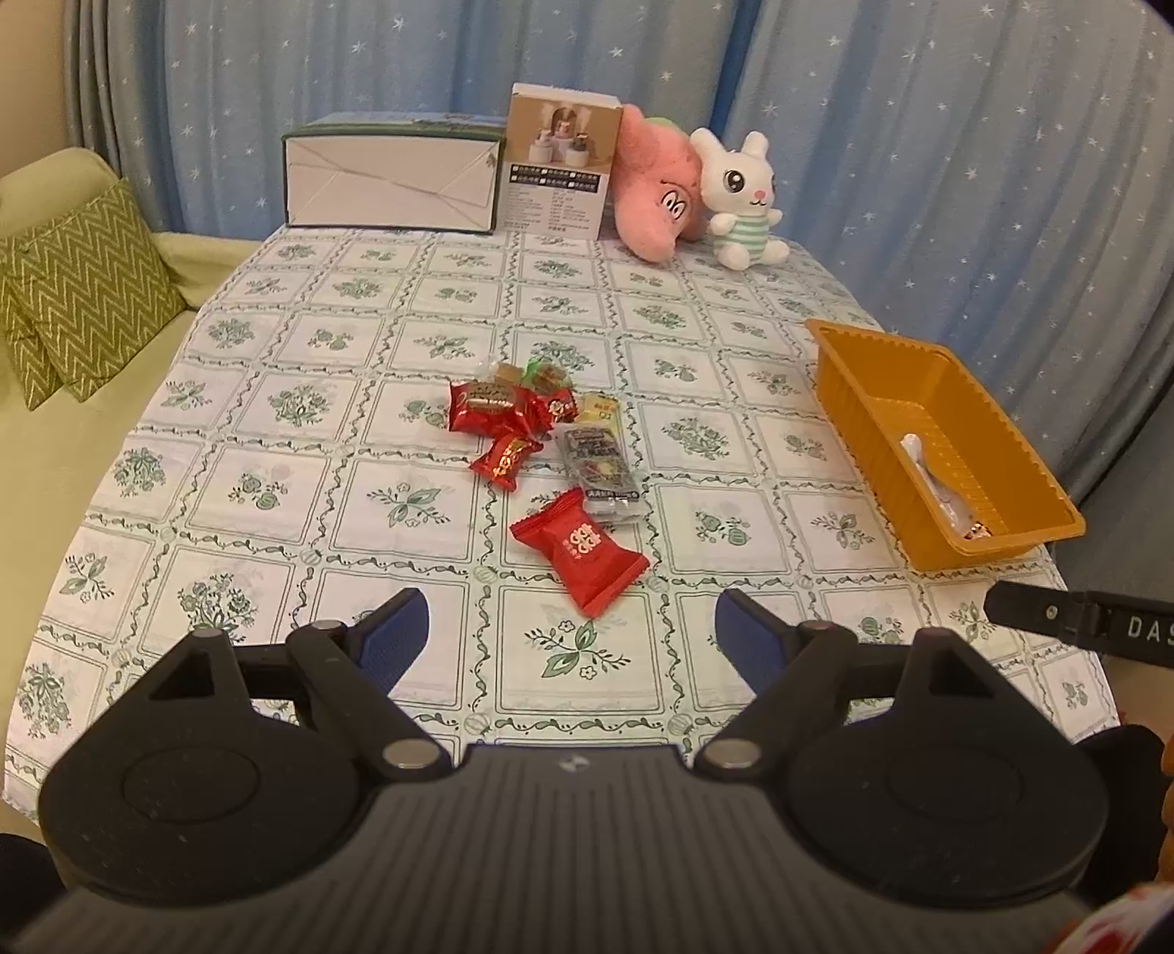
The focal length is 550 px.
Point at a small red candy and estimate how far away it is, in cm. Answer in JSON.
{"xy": [507, 459], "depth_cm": 35.1}
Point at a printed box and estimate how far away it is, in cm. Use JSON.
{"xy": [562, 161], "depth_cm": 59.7}
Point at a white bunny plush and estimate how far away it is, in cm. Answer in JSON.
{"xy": [742, 198], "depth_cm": 61.2}
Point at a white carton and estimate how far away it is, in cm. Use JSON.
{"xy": [393, 172], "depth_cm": 56.7}
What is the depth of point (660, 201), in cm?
63.3
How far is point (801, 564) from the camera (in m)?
0.34
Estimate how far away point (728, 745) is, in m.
0.06
